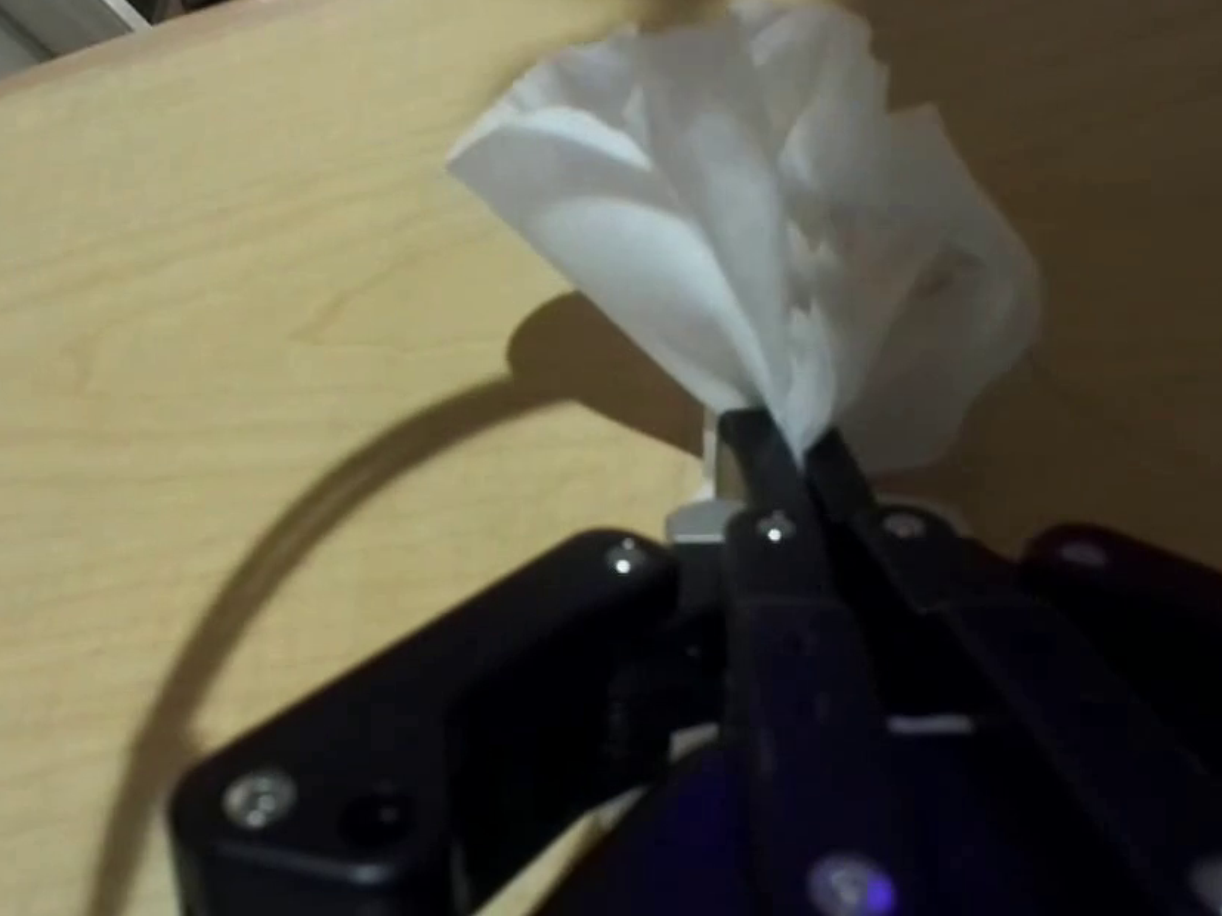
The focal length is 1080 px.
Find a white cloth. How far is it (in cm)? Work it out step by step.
Position in the image: (732, 209)
Endpoints: (597, 41), (980, 395)
Size in pixels = sqrt((980 - 597)^2 + (395 - 41)^2) = 522 px
Physical size: about 7.7 cm
Depth = focal length * physical size / size in pixels = 1080 * 7.7 / 522 = 15.9 cm
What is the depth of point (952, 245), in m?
0.158
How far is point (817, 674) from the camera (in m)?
0.094
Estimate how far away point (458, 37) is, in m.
0.264
